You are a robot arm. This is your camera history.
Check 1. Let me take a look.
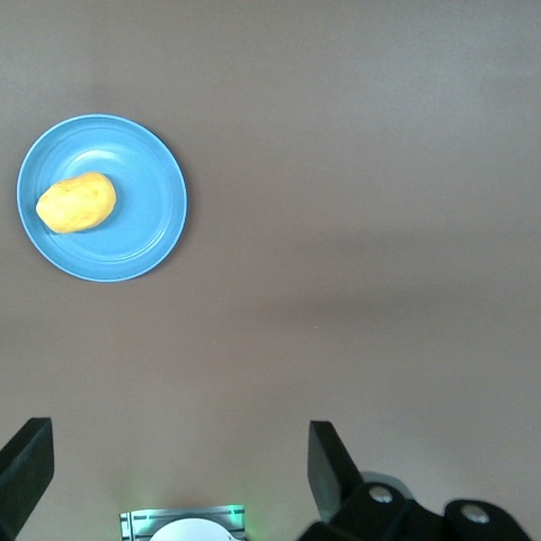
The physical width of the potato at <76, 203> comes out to 6 cm.
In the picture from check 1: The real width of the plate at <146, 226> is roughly 20 cm.
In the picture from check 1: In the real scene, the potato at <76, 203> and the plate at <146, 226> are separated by 9 cm, point to point.
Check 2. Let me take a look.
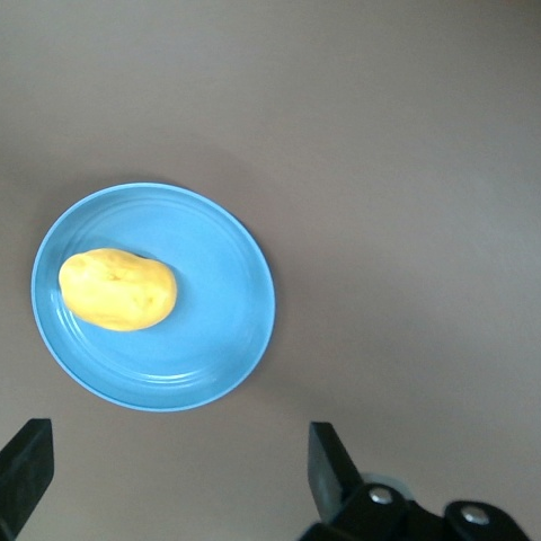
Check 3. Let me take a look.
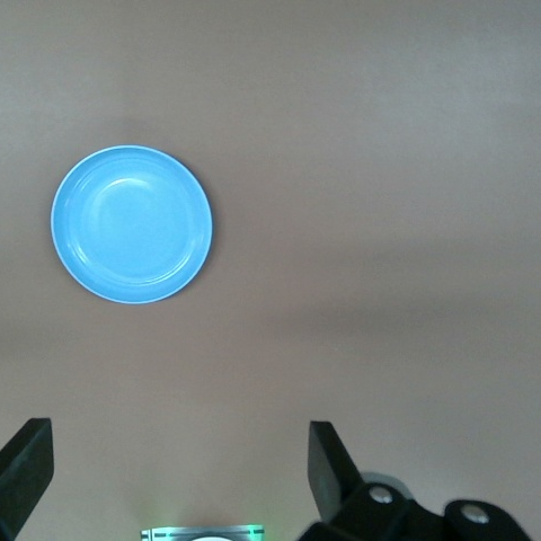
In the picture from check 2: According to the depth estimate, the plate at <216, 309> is 37 cm from the camera.
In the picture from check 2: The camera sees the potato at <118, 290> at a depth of 32 cm.
